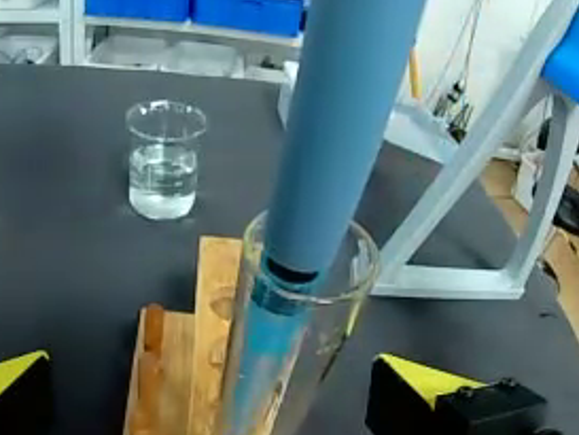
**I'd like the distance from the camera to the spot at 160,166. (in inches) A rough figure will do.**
approx. 13 inches

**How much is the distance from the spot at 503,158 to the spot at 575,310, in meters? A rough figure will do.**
approx. 1.20 meters

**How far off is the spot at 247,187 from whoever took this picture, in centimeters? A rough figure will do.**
approx. 43 centimeters

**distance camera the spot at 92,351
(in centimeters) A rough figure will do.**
approx. 26 centimeters

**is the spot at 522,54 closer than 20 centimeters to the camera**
no

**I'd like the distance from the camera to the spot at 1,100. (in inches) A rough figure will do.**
approx. 18 inches

